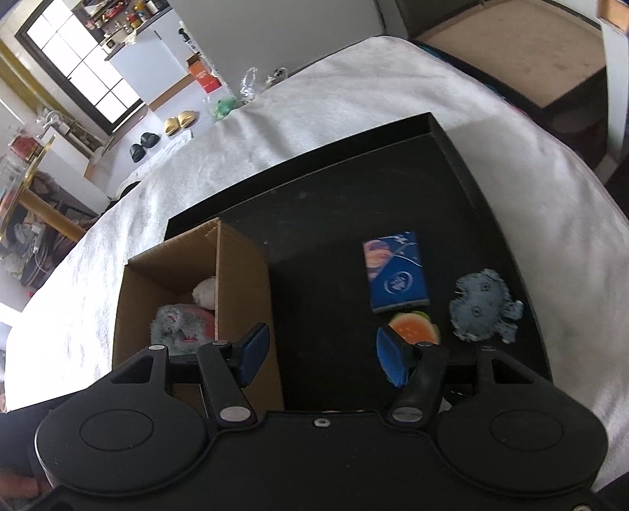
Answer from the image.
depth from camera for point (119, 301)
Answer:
I'd say 25 cm.
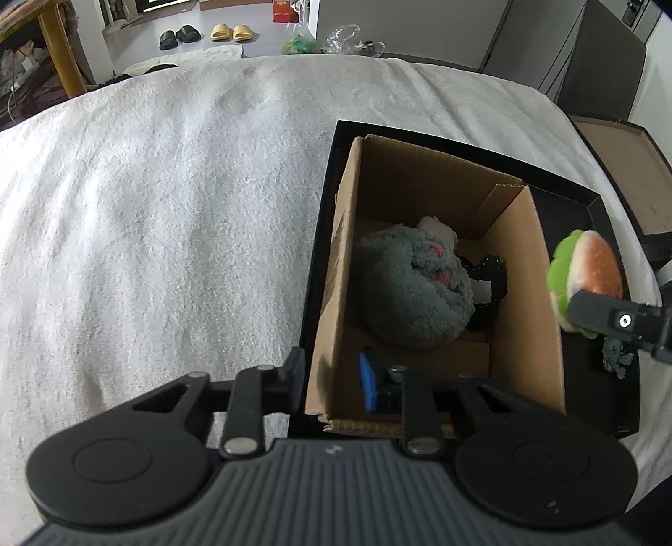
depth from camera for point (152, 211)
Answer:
I'd say 28 cm.
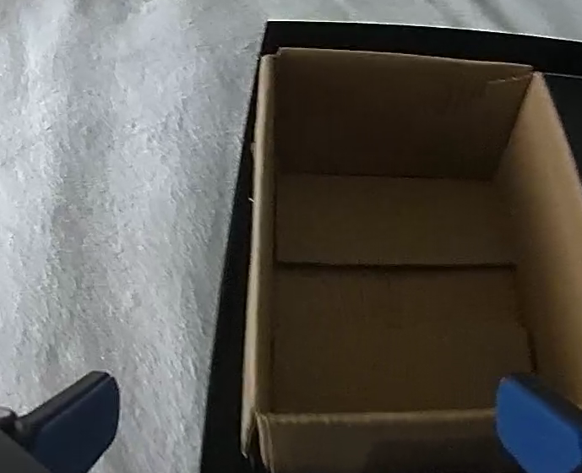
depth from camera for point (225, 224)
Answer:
I'd say 36 cm.
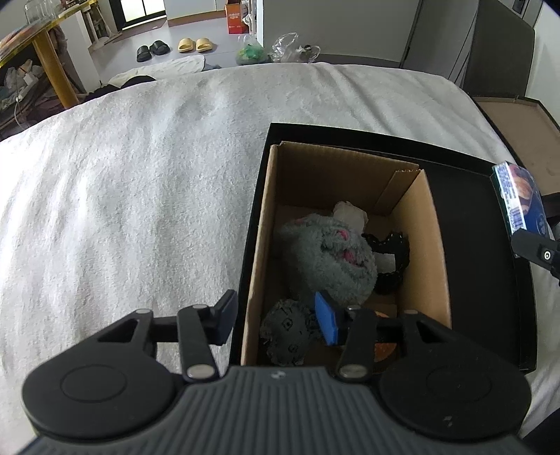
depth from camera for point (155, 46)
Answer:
I'd say 131 cm.
